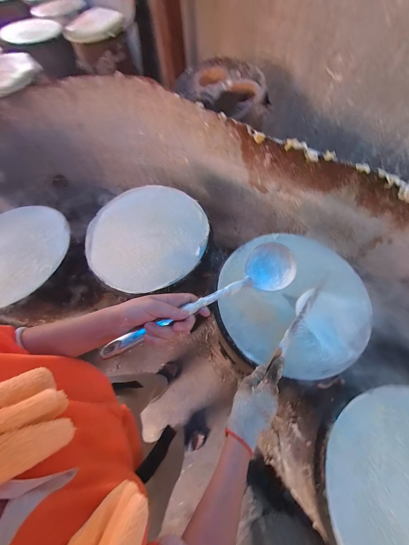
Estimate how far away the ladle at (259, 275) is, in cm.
33.9
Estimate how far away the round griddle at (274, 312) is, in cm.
51.1
